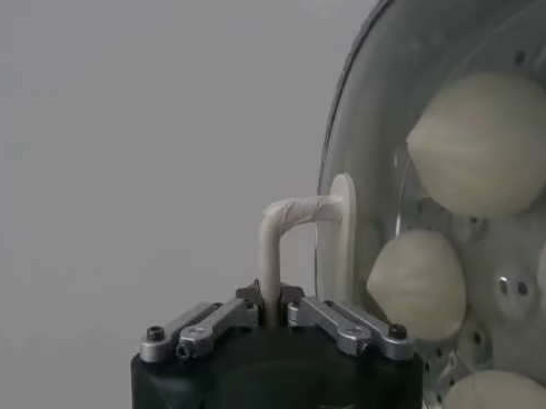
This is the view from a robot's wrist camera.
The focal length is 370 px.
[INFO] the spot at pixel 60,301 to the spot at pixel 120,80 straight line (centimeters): 31.2
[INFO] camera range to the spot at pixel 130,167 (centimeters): 47.7
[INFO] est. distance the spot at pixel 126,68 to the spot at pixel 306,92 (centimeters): 23.7
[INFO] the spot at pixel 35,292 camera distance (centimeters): 47.9
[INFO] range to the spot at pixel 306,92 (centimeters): 48.4
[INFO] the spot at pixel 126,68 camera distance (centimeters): 46.2
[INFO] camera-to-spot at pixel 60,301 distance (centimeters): 48.4
